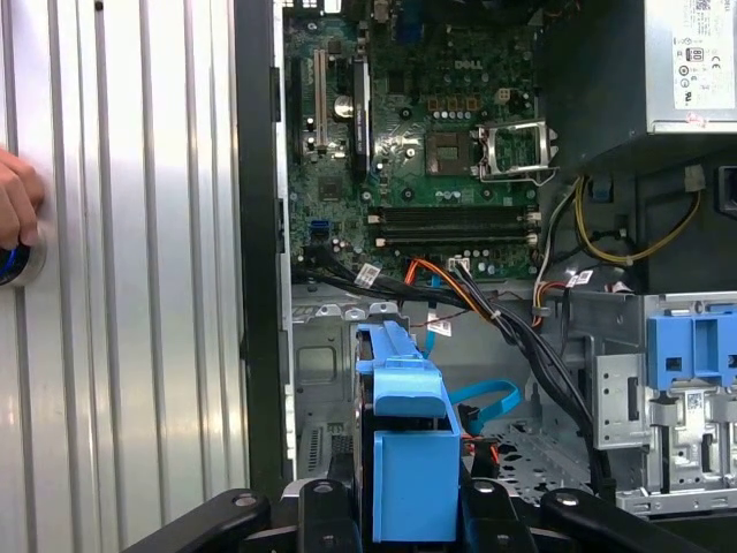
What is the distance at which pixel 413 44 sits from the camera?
16.64 inches

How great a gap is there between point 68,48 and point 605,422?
0.539 meters

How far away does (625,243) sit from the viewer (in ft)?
1.479

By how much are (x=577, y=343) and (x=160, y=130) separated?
447 mm

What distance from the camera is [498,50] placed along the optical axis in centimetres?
42.8

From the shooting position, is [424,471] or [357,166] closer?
[424,471]

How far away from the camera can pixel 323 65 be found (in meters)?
0.406

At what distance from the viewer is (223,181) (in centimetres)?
42.9

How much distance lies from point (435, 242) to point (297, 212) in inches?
5.02

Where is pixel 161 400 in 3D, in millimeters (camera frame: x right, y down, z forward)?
(-192, 111, 427)

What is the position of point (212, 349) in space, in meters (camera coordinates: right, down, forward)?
(-0.144, 0.064, 0.429)

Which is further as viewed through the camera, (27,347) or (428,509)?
(27,347)

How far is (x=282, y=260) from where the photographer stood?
10.45 inches

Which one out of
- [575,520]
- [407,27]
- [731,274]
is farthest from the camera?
[407,27]

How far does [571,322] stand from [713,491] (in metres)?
0.144

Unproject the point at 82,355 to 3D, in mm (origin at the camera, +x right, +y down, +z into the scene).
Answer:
(-262, 68, 419)

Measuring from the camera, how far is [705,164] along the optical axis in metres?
0.354

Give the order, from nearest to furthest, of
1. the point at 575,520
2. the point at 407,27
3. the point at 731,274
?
the point at 575,520 < the point at 731,274 < the point at 407,27

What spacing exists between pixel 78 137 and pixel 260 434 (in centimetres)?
34.0

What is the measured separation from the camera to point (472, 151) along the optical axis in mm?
427

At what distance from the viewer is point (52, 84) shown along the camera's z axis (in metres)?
0.415

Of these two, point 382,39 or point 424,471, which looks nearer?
point 424,471

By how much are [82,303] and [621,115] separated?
1.554 ft
